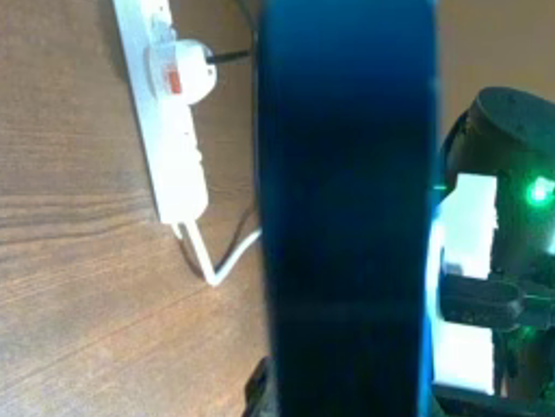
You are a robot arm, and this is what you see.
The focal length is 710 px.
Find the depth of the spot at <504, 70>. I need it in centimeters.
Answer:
The camera is 91.9 cm from the spot at <504, 70>.
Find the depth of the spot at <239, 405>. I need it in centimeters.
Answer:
The camera is 74.8 cm from the spot at <239, 405>.
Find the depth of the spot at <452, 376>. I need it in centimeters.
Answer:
The camera is 21.9 cm from the spot at <452, 376>.
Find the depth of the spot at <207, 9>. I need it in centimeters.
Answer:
The camera is 77.6 cm from the spot at <207, 9>.
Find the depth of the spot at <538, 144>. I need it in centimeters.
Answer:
The camera is 24.1 cm from the spot at <538, 144>.
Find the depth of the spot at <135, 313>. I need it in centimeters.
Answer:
The camera is 55.2 cm from the spot at <135, 313>.
